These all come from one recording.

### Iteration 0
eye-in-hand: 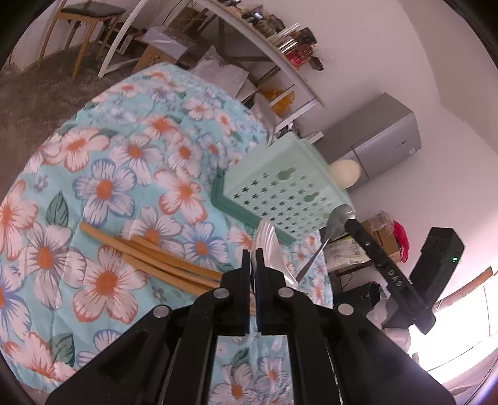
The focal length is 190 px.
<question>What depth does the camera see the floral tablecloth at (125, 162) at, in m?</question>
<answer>Around 0.159 meters.</answer>

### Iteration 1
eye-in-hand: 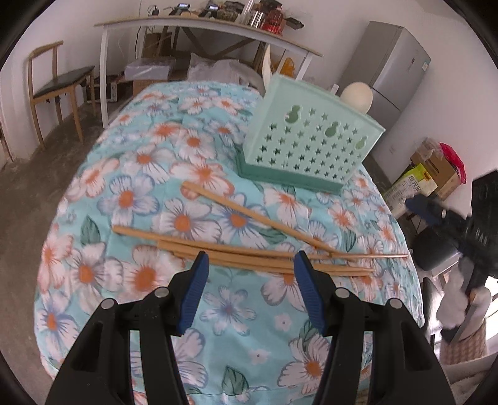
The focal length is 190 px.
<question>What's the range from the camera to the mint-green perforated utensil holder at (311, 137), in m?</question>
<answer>Around 0.218 meters.</answer>
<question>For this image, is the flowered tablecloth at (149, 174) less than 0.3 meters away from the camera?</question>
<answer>Yes.</answer>
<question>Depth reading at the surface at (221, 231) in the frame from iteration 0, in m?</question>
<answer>Around 0.228 meters.</answer>
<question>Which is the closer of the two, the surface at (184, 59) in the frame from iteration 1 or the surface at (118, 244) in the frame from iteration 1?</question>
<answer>The surface at (118, 244) in the frame from iteration 1.</answer>

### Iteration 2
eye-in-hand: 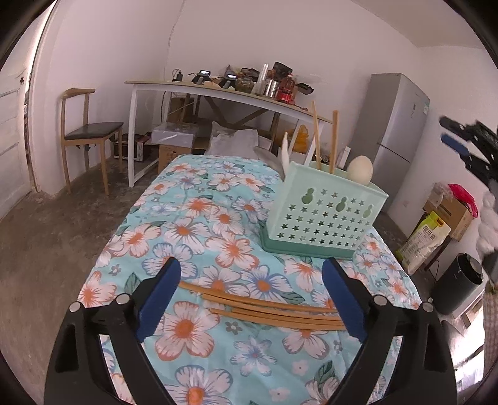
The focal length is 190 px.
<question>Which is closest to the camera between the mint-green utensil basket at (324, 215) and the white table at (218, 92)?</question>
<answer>The mint-green utensil basket.</answer>
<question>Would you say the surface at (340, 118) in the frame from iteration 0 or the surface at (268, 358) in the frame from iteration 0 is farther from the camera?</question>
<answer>The surface at (340, 118) in the frame from iteration 0.</answer>

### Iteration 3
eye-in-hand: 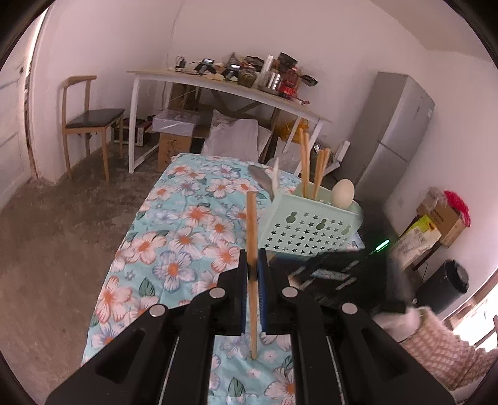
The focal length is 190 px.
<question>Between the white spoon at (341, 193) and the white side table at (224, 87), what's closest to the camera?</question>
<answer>The white spoon.</answer>
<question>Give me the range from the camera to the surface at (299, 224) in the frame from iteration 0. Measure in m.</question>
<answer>Around 0.303 meters.</answer>
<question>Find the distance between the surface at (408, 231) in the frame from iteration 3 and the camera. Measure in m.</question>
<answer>Around 1.171 meters.</answer>
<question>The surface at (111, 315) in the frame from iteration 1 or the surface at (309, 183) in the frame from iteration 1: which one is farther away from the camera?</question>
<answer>The surface at (309, 183) in the frame from iteration 1.</answer>
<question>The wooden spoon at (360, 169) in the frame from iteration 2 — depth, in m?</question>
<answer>Around 0.251 meters.</answer>
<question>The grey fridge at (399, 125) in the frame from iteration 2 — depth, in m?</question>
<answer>Around 1.378 meters.</answer>
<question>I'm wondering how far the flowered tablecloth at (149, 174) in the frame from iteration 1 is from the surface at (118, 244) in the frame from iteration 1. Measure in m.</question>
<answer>Around 0.085 meters.</answer>
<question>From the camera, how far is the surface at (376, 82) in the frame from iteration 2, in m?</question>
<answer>Around 1.479 meters.</answer>
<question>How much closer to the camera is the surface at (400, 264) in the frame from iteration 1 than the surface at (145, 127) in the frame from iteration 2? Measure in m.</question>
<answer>1.562 meters.</answer>
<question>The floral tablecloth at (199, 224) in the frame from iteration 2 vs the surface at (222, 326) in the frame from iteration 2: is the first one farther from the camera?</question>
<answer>Yes.</answer>
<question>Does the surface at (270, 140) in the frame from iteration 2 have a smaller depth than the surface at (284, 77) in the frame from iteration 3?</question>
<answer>No.</answer>
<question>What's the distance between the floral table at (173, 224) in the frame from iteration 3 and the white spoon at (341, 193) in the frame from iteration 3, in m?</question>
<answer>Around 0.296 meters.</answer>
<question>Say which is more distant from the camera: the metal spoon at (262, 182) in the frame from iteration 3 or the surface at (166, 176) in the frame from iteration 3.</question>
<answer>The surface at (166, 176) in the frame from iteration 3.</answer>
